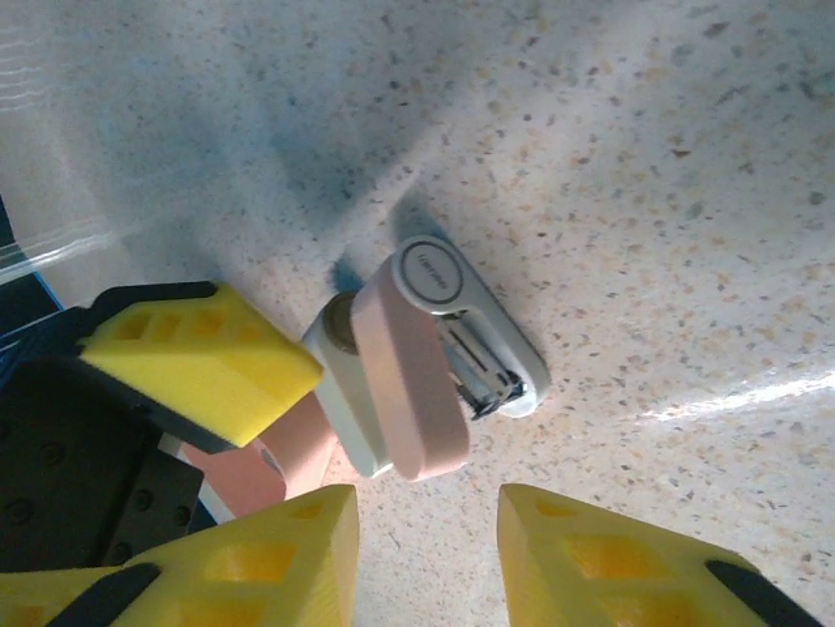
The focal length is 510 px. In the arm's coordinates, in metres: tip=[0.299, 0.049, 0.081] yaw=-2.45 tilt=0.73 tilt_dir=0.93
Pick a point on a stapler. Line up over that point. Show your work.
Stapler: at (439, 342)
Where the gripper would land: (603, 325)
Error right in the image ≈ -0.035 m
Error up in the image ≈ -0.008 m
Image right, in the arm's axes = (cos(yaw), sin(yaw)) = (cos(-2.45), sin(-2.45)) = (-0.770, -0.638)
Image up, in the arm's axes = (-sin(yaw), cos(yaw)) = (0.638, -0.770)
Move = error right * image right + error up * image up = -0.035 * (-0.770, -0.638) + (-0.008) * (0.638, -0.770) = (0.022, 0.028) m
Goal = tip + move = (0.299, 0.049) + (0.022, 0.028) = (0.321, 0.077) m
Length of the move = sqrt(0.022^2 + 0.028^2) = 0.036 m
Already lined up (within 0.02 m)? 0.036 >= 0.02, so no
